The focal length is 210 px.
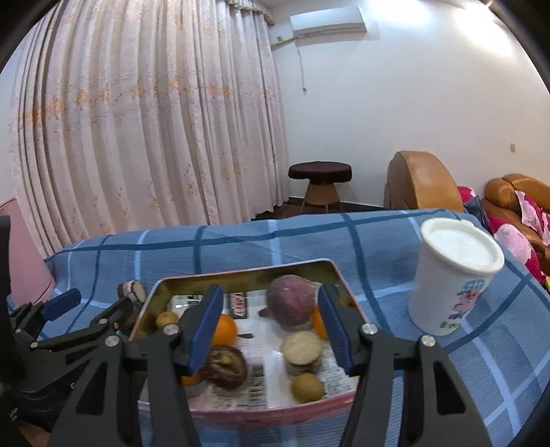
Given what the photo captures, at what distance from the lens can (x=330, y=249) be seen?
25.2cm

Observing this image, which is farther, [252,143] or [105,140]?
[252,143]

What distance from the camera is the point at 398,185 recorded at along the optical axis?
1214 millimetres

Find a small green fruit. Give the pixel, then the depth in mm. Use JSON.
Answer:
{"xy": [307, 387], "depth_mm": 119}

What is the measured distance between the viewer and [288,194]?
2.586 meters

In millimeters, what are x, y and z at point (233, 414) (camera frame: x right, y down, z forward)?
(-20, 104, 89)

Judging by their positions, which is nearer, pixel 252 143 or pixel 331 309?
pixel 331 309

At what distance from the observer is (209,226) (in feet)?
0.987

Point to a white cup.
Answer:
(454, 275)

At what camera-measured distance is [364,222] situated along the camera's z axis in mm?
265

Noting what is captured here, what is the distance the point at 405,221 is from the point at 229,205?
1575 mm

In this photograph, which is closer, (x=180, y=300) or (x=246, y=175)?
(x=180, y=300)

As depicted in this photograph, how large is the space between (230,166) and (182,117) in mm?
615

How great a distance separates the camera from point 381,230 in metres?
0.254

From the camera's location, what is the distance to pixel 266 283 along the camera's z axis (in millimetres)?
232

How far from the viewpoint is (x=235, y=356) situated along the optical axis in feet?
0.480

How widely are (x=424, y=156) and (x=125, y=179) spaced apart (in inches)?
68.73

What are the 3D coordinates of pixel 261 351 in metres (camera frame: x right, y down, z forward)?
(-0.007, 0.108, 0.174)

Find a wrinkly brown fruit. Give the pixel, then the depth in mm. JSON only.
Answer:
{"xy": [225, 367], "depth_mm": 133}

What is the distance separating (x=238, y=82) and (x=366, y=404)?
2083 mm

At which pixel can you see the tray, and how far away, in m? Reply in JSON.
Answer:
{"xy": [241, 273], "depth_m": 0.221}

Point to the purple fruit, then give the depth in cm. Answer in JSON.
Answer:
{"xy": [291, 304], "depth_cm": 17.8}
